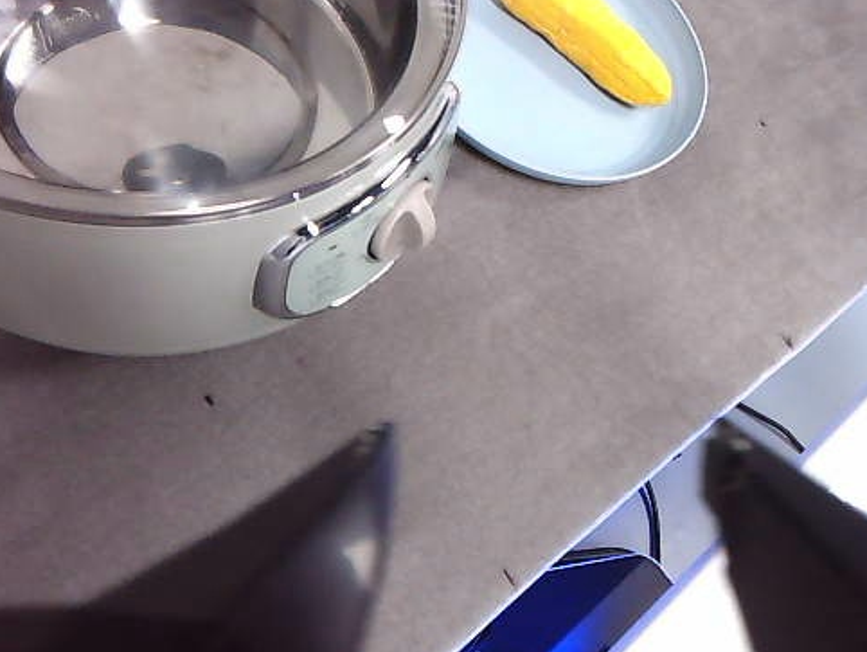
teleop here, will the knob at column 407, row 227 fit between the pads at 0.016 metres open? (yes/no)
no
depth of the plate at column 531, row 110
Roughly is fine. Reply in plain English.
0.49 metres, roughly.
